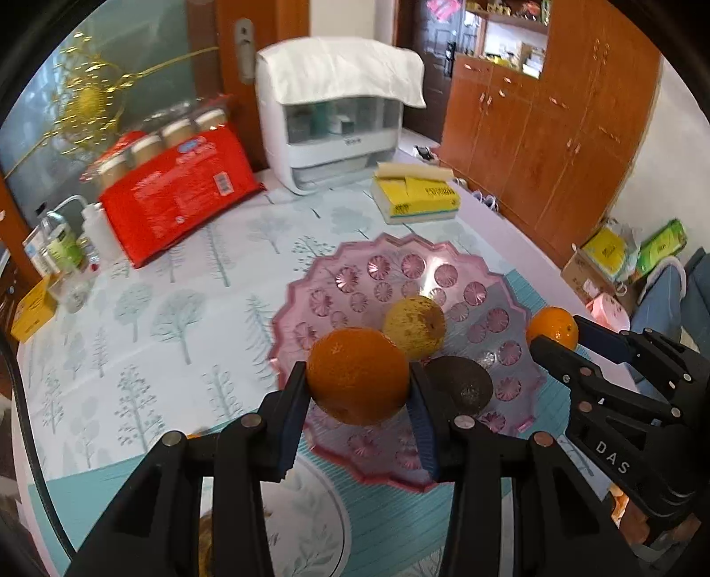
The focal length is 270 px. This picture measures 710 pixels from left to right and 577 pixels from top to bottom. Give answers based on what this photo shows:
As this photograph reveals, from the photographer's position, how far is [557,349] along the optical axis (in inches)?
4.80

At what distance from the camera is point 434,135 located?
96.53 inches

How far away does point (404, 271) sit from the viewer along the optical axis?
1.081 feet

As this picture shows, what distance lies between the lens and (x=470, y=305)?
308mm

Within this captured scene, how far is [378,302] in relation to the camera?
0.33 m

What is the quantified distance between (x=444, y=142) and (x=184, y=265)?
218.6 centimetres

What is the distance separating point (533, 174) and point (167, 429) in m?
1.99

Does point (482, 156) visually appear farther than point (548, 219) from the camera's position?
Yes

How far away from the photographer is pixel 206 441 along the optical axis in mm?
67

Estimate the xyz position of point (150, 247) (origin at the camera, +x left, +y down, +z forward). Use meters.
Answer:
(0.345, -0.091, 0.363)

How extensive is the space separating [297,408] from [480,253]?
41.2 cm

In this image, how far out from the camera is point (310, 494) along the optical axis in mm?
213

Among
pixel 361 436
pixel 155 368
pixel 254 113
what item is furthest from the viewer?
pixel 254 113

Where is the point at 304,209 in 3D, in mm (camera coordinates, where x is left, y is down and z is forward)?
(88, -163, 462)

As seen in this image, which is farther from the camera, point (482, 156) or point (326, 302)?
point (482, 156)

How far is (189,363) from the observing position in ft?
0.94

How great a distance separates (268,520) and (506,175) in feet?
6.74

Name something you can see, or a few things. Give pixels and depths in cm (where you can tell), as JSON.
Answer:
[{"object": "dark brown-black fruit", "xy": [462, 384], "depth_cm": 22.3}, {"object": "scalloped pink glass dish", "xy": [311, 284]}, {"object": "speckled yellow round fruit", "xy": [414, 326], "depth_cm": 25.7}, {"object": "tree-patterned bench", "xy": [178, 284], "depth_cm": 35.9}]
